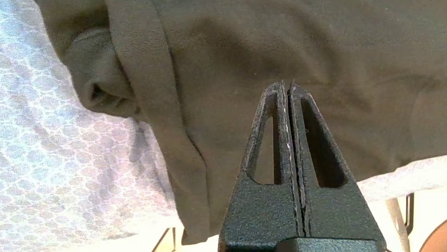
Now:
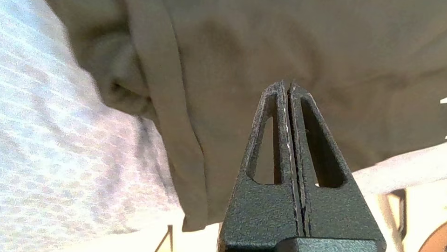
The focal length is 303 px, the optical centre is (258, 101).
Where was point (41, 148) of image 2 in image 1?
[23, 151]
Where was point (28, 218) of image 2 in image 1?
[14, 225]
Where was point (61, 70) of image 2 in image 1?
[43, 62]
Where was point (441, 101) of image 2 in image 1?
out of view
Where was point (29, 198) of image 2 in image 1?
[14, 204]
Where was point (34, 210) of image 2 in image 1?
[20, 217]
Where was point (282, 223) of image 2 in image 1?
on the gripper
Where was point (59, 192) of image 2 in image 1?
[47, 198]
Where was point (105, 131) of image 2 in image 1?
[96, 133]
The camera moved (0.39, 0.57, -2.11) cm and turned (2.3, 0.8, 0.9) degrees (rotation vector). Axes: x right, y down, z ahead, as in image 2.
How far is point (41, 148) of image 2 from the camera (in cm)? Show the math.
Match in image 1: (23, 151)
Lens distortion: small
With the camera's turn undone = (23, 151) rotated by (-2.3, -0.8, -0.9) degrees = (15, 168)
Parallax in x = 15 − 41 = -26 px
Pixels from centre = 15 − 258 = -243 px
Depth = (focal length × move right − pixels from centre × move ahead) ÷ parallax = (303 × 0.39 − (-243) × (-2.11)) ÷ (-26) = (118.17 − 512.73) ÷ (-26) = -394.56 ÷ (-26) = 15.2 cm
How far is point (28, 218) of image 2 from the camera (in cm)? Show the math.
Match in image 1: (14, 225)
Lens distortion: small
With the camera's turn undone = (14, 225) rotated by (-2.3, -0.8, -0.9) degrees = (5, 245)
Parallax in y = 245 − 218 = 27 px
Pixels from centre = 245 − 101 = 144 px
Depth = (focal length × move down − pixels from centre × move ahead) ÷ parallax = (303 × 0.57 − 144 × (-2.11)) ÷ 27 = (172.71 − (-303.84)) ÷ 27 = 476.55 ÷ 27 = 17.7 cm
